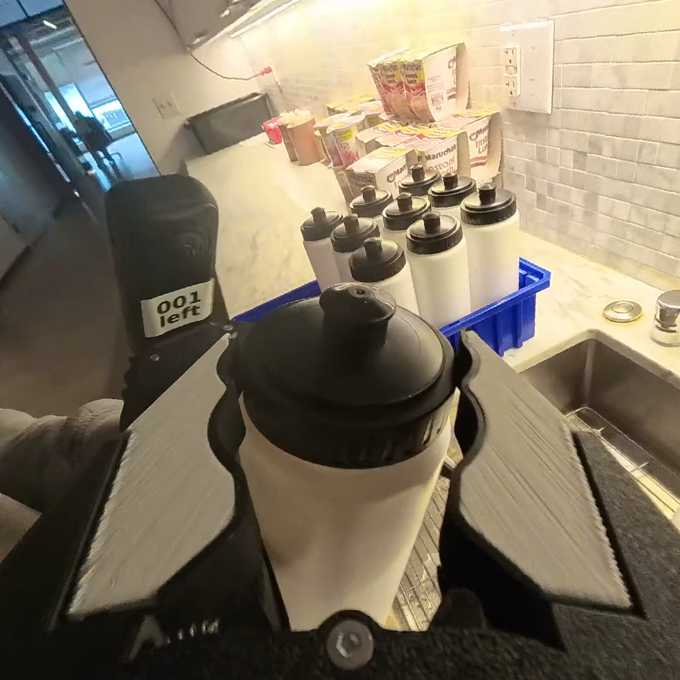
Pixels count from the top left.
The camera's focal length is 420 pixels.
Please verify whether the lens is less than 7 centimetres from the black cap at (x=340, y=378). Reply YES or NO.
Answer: NO
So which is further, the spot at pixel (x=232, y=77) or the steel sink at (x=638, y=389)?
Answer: The spot at pixel (x=232, y=77)
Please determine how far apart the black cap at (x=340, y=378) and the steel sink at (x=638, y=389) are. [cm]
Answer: Approx. 60 centimetres
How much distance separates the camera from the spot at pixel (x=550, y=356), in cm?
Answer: Approx. 59 centimetres
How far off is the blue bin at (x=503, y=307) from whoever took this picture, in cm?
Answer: Approx. 53 centimetres
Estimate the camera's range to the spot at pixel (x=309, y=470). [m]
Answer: Approx. 0.12 metres
